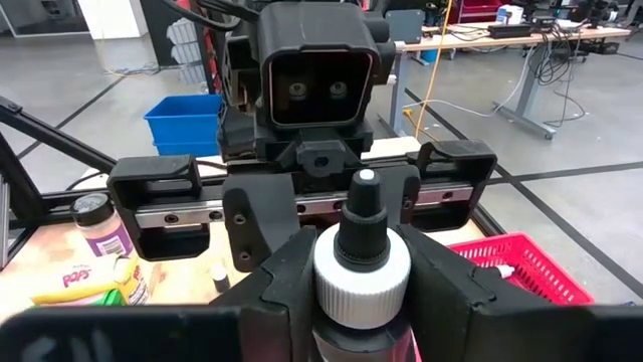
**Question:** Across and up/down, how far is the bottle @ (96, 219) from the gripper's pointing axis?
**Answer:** left: 29.8 centimetres; down: 13.2 centimetres

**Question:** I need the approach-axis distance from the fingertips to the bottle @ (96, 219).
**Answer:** 27.0 centimetres

